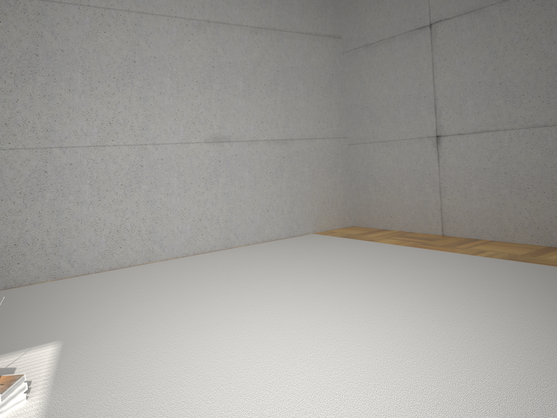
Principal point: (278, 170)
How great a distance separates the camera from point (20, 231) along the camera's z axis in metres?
4.16

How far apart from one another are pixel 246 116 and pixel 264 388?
151 inches

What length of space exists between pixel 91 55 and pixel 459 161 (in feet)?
12.6

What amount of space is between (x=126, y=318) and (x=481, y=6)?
427cm

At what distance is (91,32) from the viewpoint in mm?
4532

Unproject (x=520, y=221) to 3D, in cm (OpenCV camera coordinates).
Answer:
(230, 49, 457)

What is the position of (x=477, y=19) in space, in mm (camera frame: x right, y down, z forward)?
(1987, -1501, 4794)

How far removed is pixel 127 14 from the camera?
4.73 m

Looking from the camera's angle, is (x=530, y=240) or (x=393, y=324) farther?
(x=530, y=240)

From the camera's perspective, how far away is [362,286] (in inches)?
136

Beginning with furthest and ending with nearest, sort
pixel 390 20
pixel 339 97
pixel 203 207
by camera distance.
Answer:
pixel 339 97 → pixel 390 20 → pixel 203 207

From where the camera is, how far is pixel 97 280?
4183 mm

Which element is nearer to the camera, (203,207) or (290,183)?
(203,207)

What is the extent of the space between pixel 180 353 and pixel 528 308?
1958mm

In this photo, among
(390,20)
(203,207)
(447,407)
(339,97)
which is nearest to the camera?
(447,407)

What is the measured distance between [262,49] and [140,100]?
5.39 ft

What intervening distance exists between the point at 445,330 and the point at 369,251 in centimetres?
217

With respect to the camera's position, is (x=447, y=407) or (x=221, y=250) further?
(x=221, y=250)

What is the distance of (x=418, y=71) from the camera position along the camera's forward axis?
542 cm

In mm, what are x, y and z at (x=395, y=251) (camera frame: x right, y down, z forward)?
(1113, 774, 4585)

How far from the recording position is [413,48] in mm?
5455

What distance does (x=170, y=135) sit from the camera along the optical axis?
4.97 metres

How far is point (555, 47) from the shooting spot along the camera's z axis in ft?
13.8
